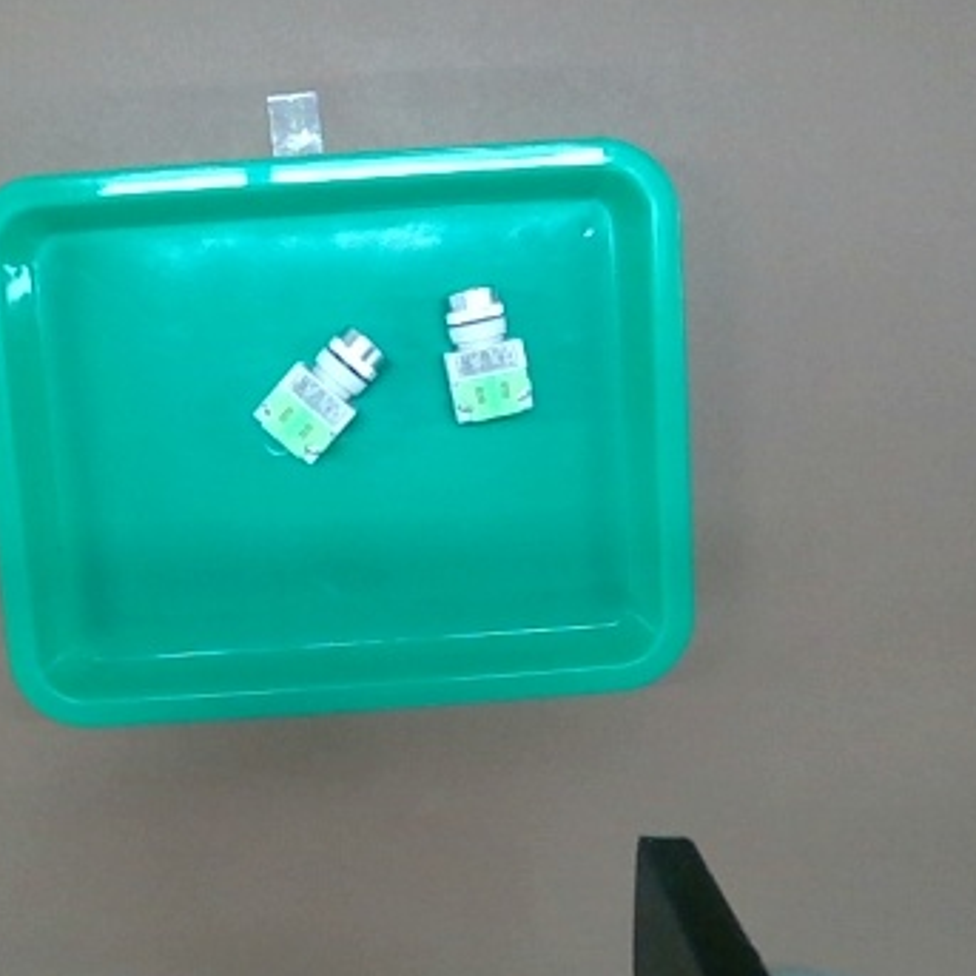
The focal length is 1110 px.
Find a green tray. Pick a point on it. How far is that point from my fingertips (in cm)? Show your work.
Where the fingertips would meet: pixel (315, 861), depth: about 16.4 cm
Green tray: pixel (189, 573), depth: about 55.1 cm
Ahead = object depth - fingertip depth = 55.1 - 16.4 = 38.7 cm
Right of the fingertips: about -8.7 cm
Down from the fingertips: about 0.2 cm
Straight-line distance = sqrt(ahead^2 + right^2 + down^2) = sqrt(38.7^2 + (-8.7)^2 + 0.2^2) = 39.7 cm
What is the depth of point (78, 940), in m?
0.574
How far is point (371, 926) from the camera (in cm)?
57.7
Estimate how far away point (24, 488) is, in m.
0.515
